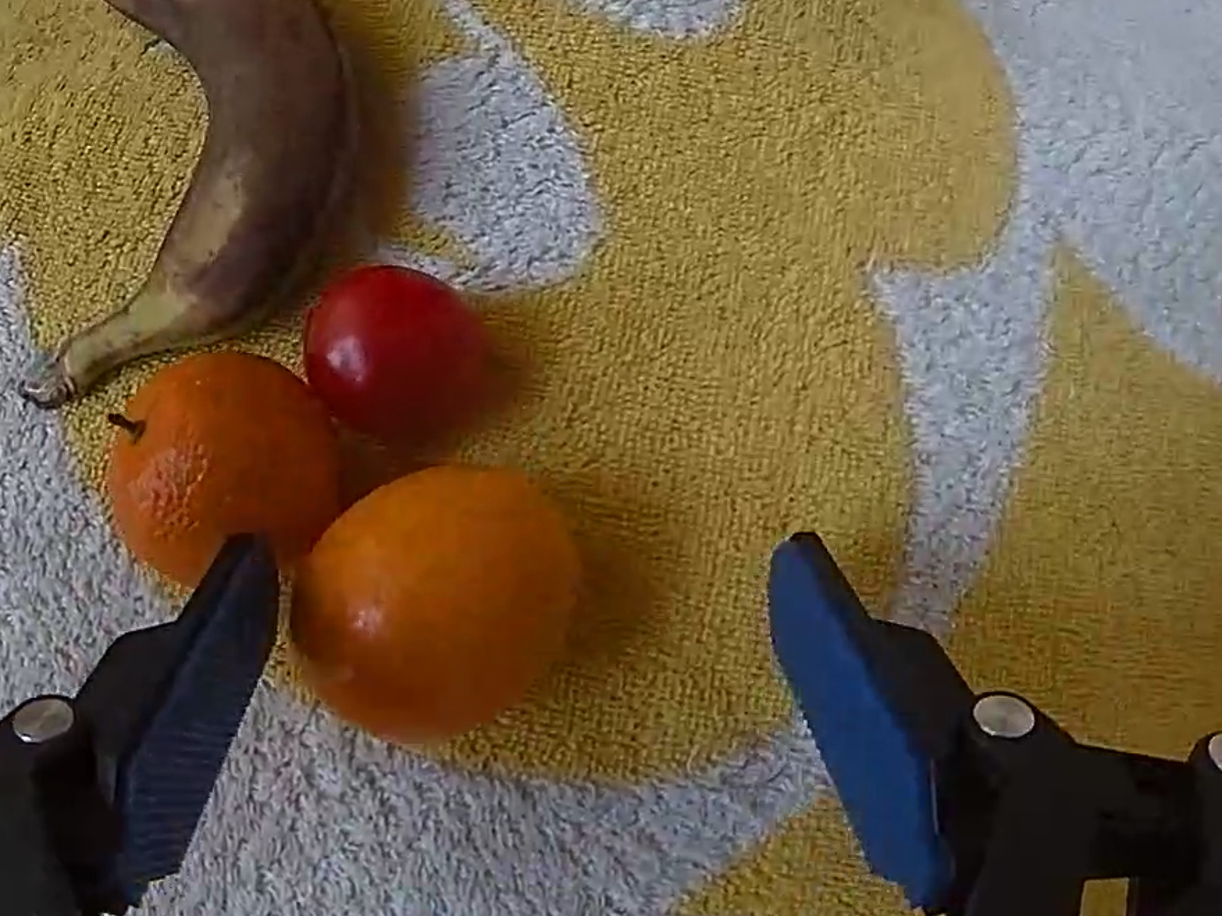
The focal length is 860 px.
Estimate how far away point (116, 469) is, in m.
0.126
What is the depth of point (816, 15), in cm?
17.6
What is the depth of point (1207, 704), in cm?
11.3
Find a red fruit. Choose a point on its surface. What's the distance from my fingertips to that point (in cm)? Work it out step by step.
Where the fingertips would meet: at (522, 567), depth: about 12.9 cm
Red fruit: at (389, 344), depth: about 13.6 cm
Forward = object depth - fingertip depth = 13.6 - 12.9 = 0.7 cm
Right of the fingertips: about -2.1 cm
Down from the fingertips: about -3.5 cm
Distance = sqrt(forward^2 + right^2 + down^2) = sqrt(0.7^2 + (-2.1)^2 + (-3.5)^2) = 4.1 cm
